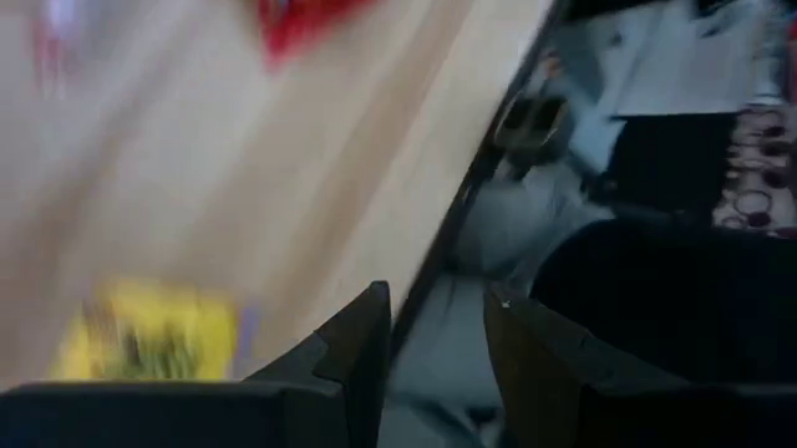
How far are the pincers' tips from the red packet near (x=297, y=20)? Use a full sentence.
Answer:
The gap between the jaw tips and the red packet near (x=297, y=20) is about 14.9 centimetres.
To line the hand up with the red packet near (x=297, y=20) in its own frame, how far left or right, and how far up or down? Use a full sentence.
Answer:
Aligning the claw with the red packet near (x=297, y=20) in the gripper's frame takes 5.9 centimetres to the left and 8.2 centimetres up.
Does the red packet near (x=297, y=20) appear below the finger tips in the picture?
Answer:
No.
